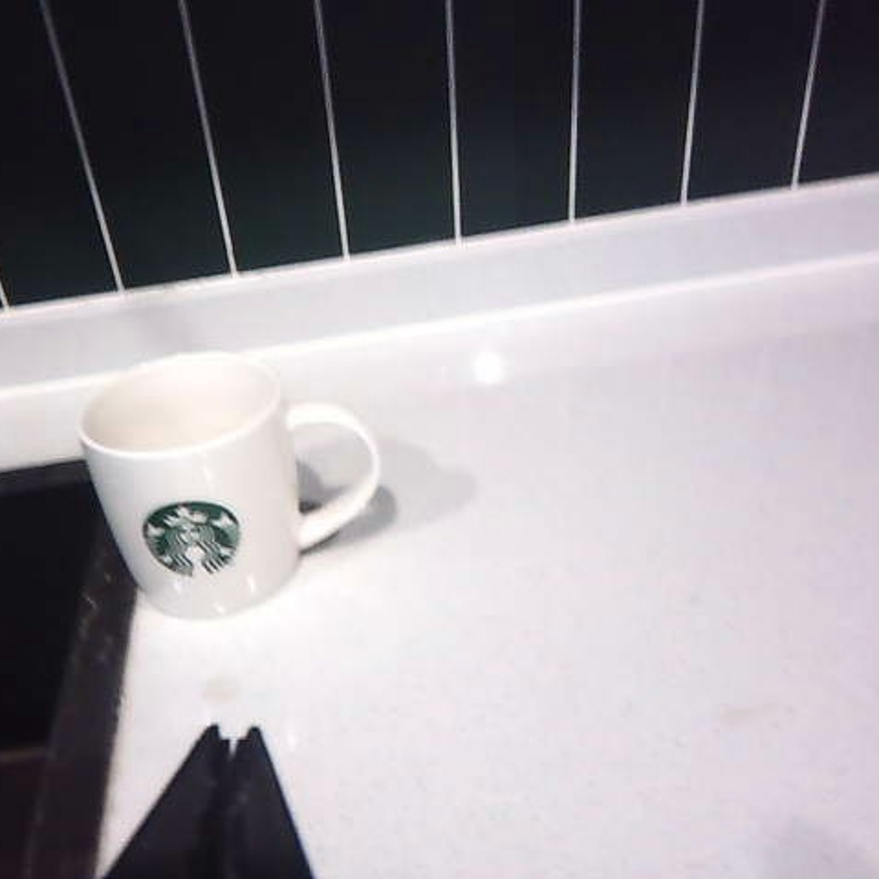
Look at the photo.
Does the mug have a width smaller than 5.7 cm? Answer yes or no.
=> No
If the camera stays put, does the mug need to go right or left to end up horizontally centred?
=> Right
